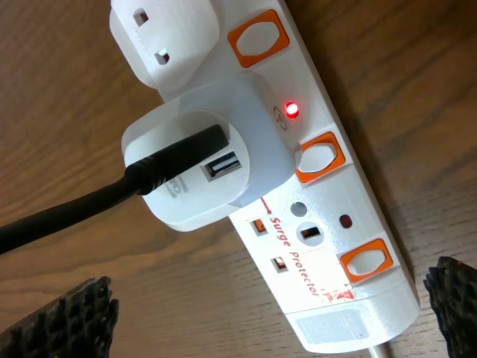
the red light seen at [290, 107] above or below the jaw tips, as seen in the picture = Above
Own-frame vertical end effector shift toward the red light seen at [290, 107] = Up
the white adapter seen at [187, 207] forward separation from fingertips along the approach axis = 3.8 cm
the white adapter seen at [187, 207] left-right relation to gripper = Left
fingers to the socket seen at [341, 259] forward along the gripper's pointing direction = 4.9 cm
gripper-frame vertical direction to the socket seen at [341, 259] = Down
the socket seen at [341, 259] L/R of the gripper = Right
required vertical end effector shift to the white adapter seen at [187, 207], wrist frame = Up 0.8 cm
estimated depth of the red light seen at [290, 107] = 13.4 cm
